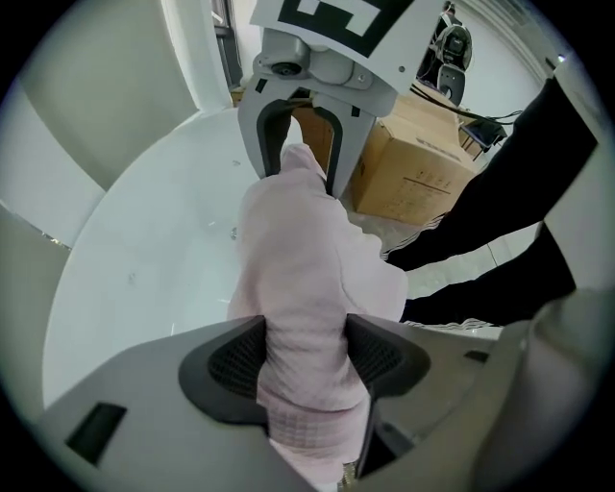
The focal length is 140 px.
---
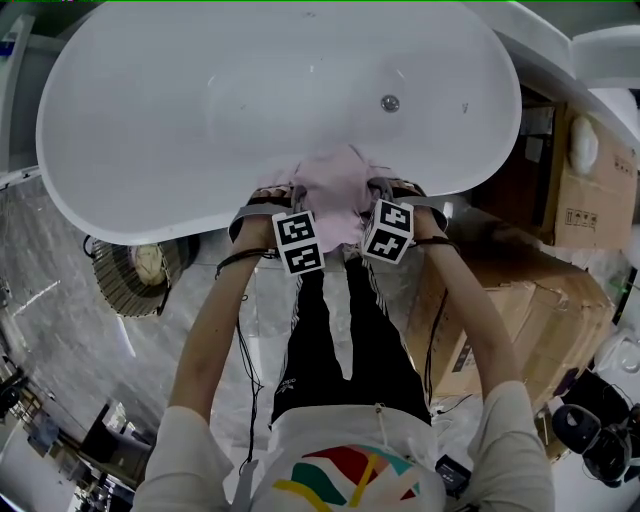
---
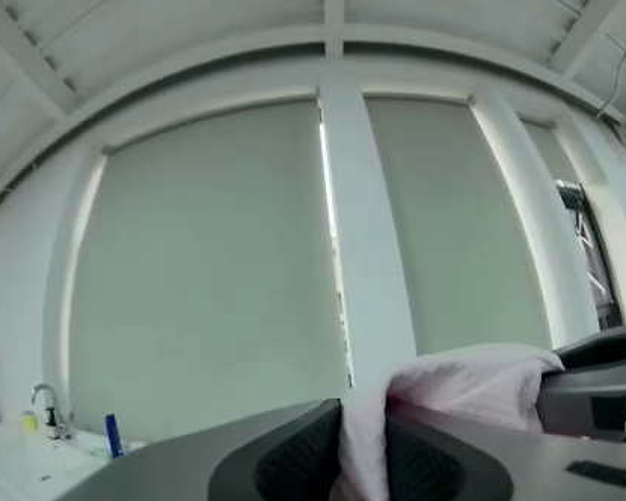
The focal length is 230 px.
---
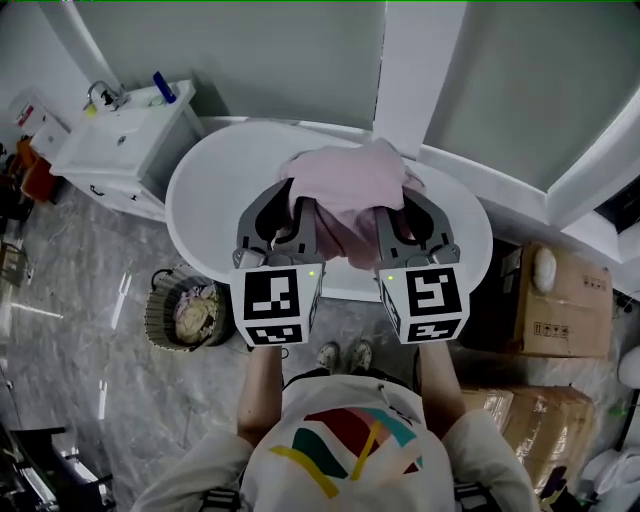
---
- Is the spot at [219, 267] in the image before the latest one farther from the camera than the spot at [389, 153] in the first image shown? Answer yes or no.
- Yes
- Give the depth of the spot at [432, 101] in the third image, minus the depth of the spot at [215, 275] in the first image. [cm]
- 76.2 cm
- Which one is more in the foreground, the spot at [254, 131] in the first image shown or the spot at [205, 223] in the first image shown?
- The spot at [254, 131] in the first image shown
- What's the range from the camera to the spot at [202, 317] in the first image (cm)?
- 45.9 cm
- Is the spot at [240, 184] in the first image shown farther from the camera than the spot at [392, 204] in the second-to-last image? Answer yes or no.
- No
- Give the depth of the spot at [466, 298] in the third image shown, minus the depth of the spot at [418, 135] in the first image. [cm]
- 40.3 cm
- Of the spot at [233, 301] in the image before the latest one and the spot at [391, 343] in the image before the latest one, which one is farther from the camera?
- The spot at [233, 301] in the image before the latest one
